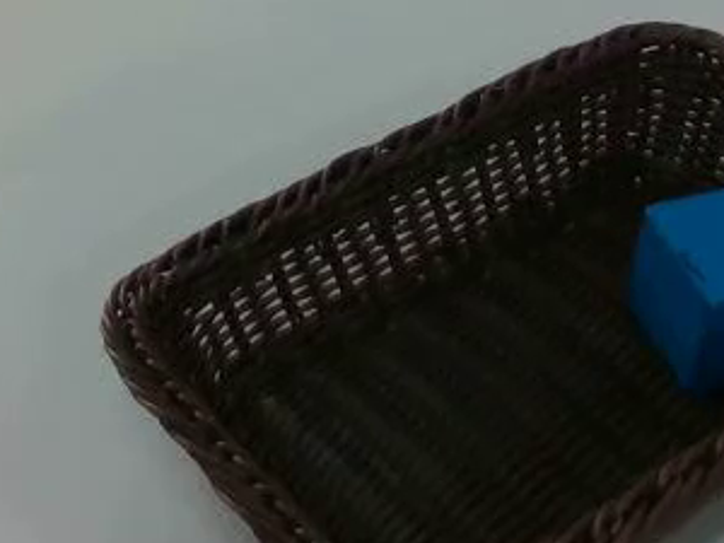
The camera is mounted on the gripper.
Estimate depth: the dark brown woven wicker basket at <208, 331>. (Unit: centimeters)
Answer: 54.3 centimeters.
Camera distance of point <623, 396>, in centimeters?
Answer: 55.4 centimeters.
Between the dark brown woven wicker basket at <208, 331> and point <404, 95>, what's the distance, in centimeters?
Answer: 20.4 centimeters.
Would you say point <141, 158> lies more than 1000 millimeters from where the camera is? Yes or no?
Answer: No.
